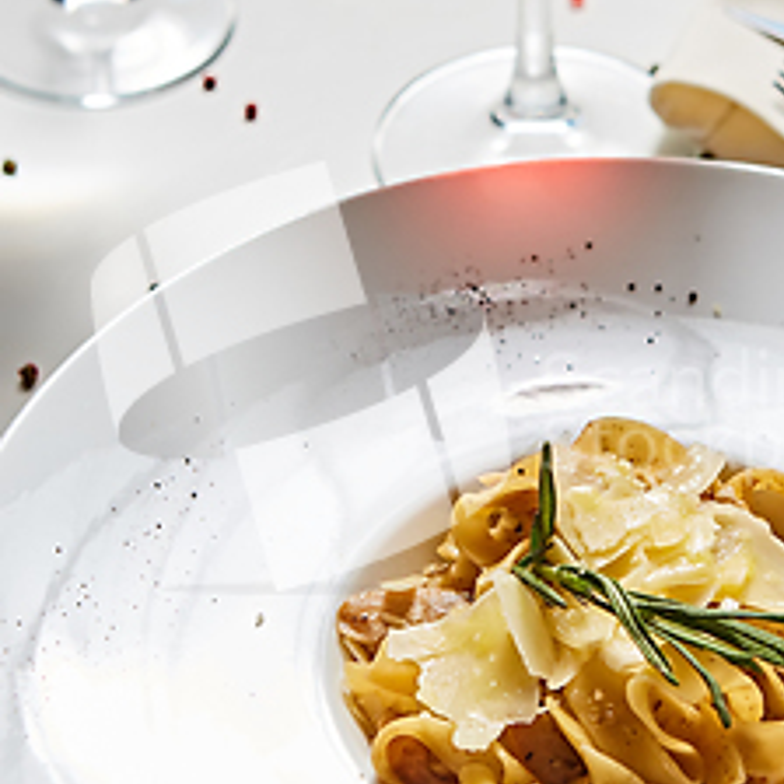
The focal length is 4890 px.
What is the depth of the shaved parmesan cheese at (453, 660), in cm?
98.7
